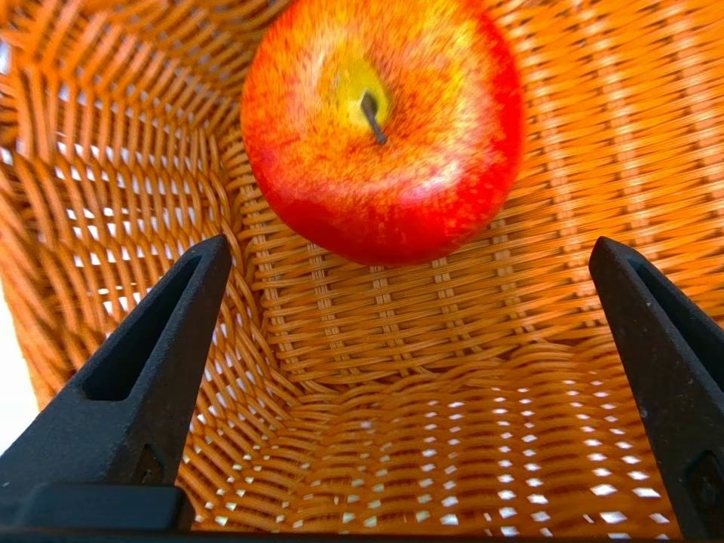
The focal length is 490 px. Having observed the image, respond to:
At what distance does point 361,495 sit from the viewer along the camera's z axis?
0.14m

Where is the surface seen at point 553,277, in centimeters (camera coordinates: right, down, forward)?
(7.0, 0.2, 17.9)

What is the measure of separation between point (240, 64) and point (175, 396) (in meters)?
0.15

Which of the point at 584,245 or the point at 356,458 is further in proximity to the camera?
the point at 584,245

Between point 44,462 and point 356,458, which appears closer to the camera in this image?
point 44,462

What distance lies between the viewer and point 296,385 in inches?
8.04

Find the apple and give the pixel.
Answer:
(383,129)

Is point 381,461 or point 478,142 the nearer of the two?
point 478,142

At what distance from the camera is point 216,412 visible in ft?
0.57

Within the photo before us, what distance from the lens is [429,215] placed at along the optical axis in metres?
0.13

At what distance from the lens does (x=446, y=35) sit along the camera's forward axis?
12.4 cm

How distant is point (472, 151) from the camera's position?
0.13 meters

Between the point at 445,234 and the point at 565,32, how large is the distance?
9.7cm

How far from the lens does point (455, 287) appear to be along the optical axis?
0.615 ft

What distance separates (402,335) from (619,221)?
9.0cm

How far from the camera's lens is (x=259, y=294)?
0.21 metres

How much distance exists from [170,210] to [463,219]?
0.363 ft

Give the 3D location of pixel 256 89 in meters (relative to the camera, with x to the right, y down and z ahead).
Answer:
(-0.030, -0.052, 0.139)
